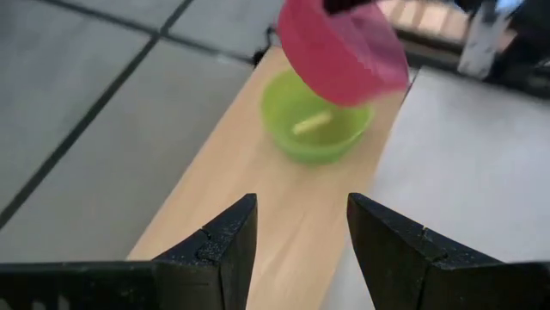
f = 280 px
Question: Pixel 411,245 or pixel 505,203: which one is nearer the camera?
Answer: Pixel 411,245

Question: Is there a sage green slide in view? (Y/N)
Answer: N

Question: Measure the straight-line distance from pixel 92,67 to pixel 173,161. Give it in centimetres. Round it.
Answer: 99 cm

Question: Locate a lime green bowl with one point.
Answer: 314,129

